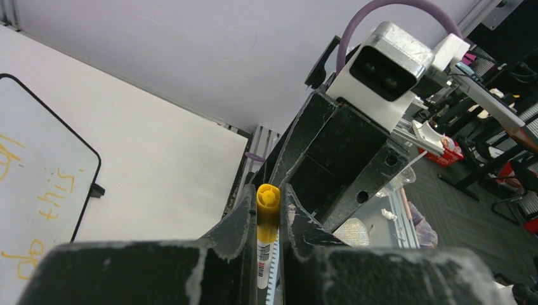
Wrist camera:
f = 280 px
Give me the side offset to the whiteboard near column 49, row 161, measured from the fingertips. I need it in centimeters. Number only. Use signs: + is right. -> -33.8
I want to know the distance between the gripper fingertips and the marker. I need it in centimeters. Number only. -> 2.9
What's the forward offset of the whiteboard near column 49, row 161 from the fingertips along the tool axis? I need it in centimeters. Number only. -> 17.5
